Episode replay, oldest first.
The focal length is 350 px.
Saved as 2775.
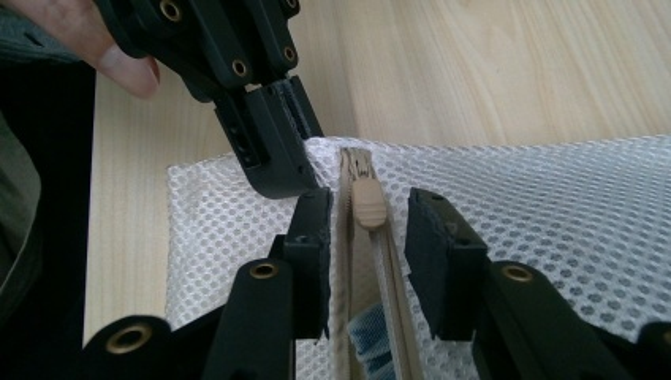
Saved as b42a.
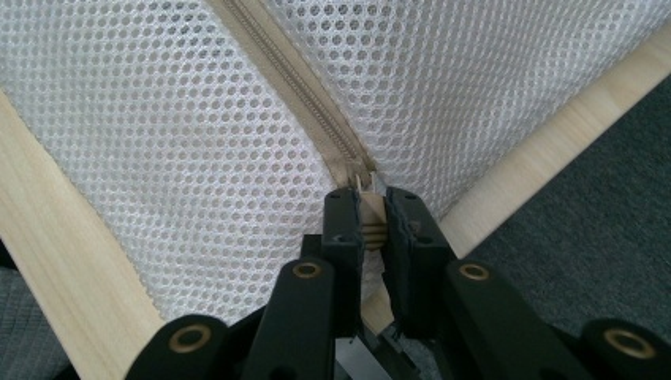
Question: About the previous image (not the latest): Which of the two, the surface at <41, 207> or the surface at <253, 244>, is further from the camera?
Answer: the surface at <41, 207>

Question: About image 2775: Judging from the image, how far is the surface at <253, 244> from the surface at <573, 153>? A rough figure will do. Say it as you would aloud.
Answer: six inches

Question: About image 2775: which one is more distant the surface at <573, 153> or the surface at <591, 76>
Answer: the surface at <591, 76>

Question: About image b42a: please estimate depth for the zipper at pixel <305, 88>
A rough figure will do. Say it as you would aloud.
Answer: four inches

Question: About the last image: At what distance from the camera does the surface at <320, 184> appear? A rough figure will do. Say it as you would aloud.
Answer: four inches

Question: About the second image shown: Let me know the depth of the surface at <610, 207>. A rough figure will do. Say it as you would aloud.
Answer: twenty-eight inches

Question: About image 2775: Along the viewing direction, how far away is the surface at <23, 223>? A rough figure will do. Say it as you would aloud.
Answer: ten inches

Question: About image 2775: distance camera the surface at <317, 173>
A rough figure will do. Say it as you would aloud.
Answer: four inches

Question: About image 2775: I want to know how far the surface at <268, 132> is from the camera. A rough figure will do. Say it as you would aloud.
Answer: five inches

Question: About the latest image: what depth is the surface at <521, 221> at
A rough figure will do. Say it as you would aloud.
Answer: twenty-nine inches

